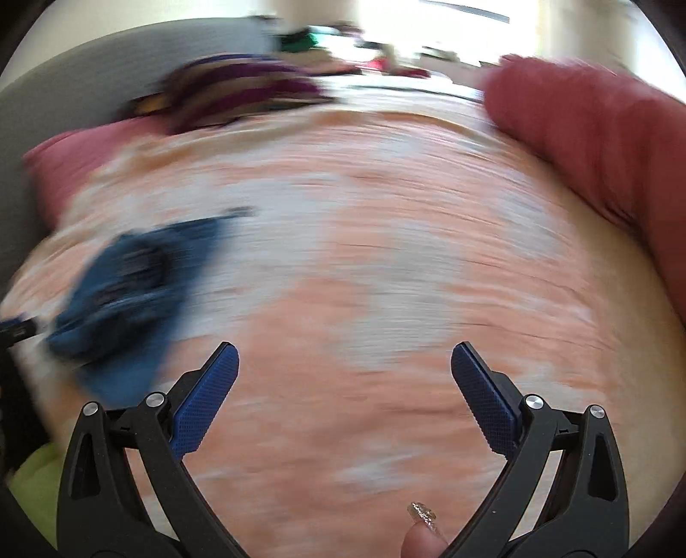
<question>Say the depth of pixel [251, 217].</question>
<answer>30.8 centimeters</answer>
<question>Compute the depth of pixel [478, 276] in camera coordinates.</question>
<answer>22.1 centimeters</answer>
<question>I want the one farther from the camera, pixel [311, 176] or pixel [282, 453].</question>
<answer>pixel [311, 176]</answer>
<question>Depth to pixel [261, 135], please.</question>
<answer>49.4 centimeters</answer>
<question>Not the pixel distance, the real one: how far is pixel [401, 97] from pixel [251, 217]?</question>
<answer>84.2 centimeters</answer>
<question>Give me the range from the camera to pixel [401, 97].</question>
<answer>80.7 centimeters</answer>
